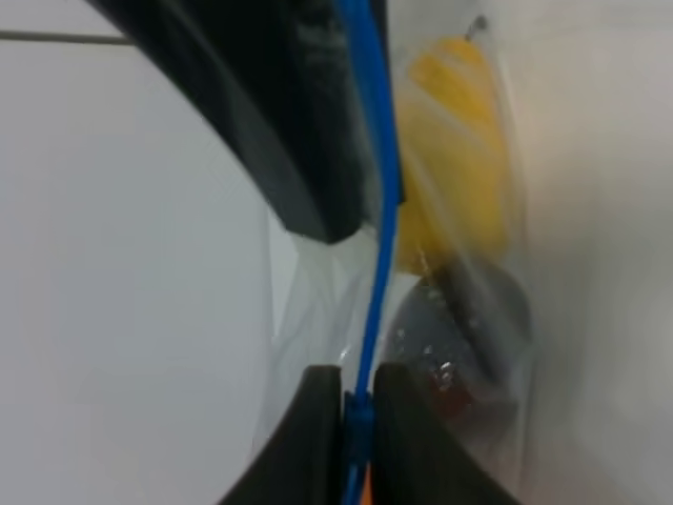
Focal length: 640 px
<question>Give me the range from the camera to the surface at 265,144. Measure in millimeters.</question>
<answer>That's 112 mm.</answer>
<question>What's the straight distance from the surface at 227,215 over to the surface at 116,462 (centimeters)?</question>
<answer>~18.7 cm</answer>
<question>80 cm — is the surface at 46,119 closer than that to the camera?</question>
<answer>Yes.</answer>
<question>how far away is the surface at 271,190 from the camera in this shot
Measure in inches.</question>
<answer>Maybe 4.8 in.</answer>
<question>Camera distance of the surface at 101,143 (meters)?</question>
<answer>The camera is 0.488 m from the surface at 101,143.</answer>
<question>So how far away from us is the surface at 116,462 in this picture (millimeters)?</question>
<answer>Roughly 433 mm.</answer>
